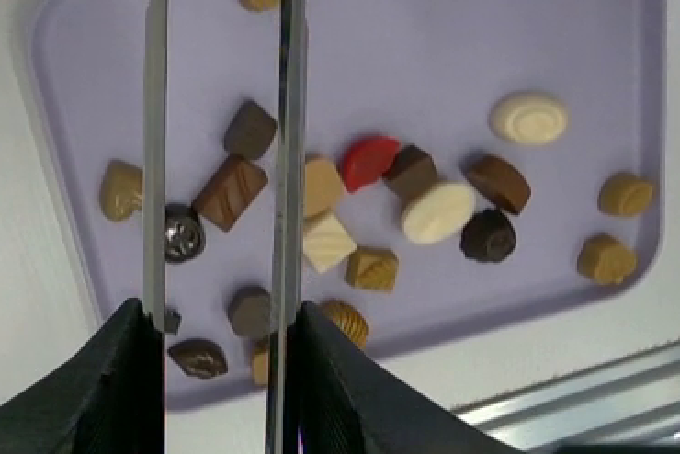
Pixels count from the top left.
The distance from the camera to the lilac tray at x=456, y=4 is 34.6 centimetres.
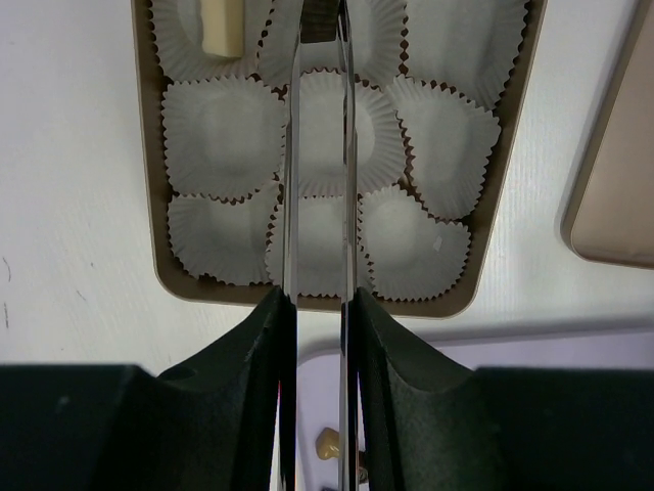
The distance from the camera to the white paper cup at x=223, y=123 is 22.8 centimetres.
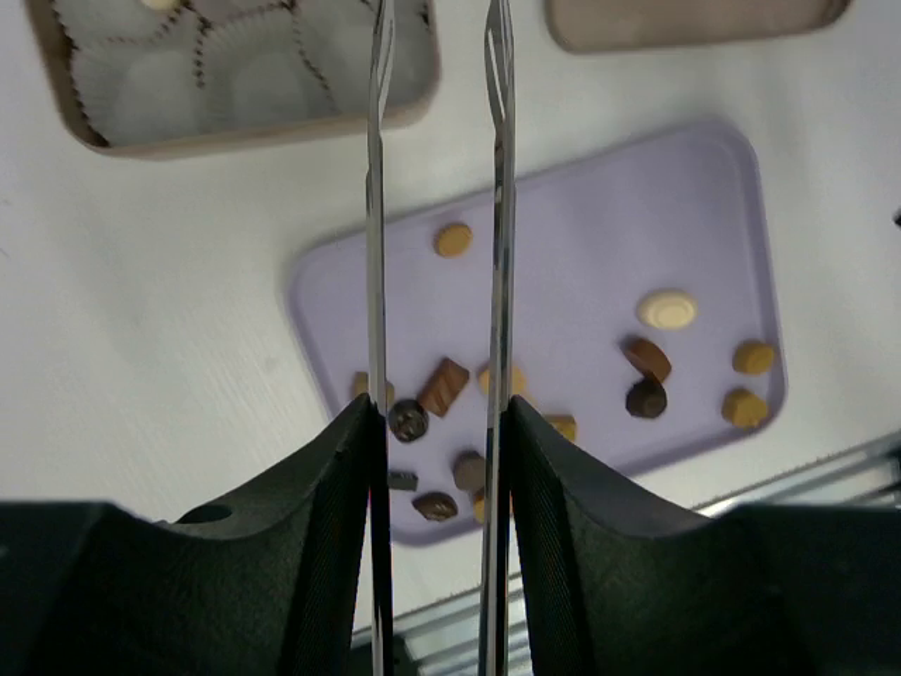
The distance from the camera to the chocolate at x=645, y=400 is 37.4 centimetres.
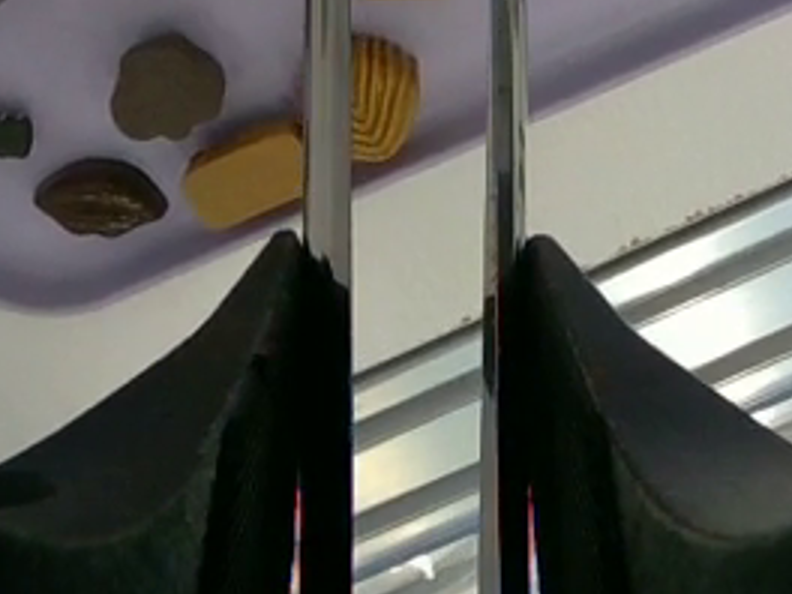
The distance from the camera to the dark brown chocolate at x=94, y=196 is 29.8 centimetres.
